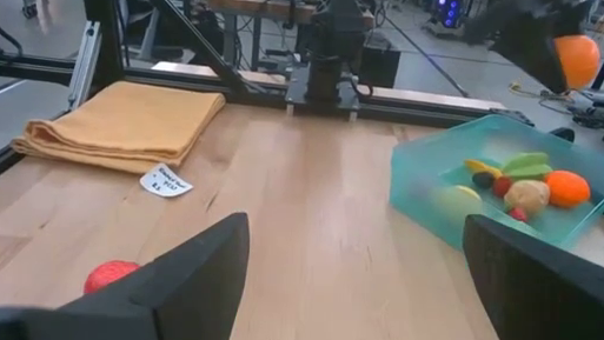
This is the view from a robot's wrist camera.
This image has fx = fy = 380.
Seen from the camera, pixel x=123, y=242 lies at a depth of 34.6 centimetres.
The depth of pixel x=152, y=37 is 68.2 centimetres.
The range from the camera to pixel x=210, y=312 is 8.5 centimetres.
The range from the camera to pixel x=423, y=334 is 29.3 centimetres.
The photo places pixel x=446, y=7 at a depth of 461.8 centimetres.
